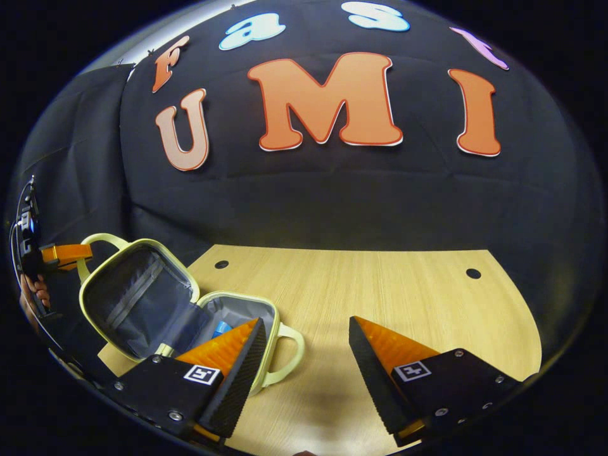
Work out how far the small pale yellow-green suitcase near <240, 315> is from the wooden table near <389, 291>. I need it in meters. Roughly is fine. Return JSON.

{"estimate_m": 0.38}

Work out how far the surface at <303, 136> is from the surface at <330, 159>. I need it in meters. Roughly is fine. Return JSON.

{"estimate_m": 0.09}

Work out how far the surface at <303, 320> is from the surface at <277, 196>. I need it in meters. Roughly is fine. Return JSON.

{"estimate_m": 0.38}

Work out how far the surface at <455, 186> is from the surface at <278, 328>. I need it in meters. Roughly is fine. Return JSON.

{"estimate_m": 0.57}

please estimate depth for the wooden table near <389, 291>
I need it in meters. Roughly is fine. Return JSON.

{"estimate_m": 0.46}

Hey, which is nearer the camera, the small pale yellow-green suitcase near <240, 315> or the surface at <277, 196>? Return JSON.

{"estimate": "small pale yellow-green suitcase near <240, 315>"}

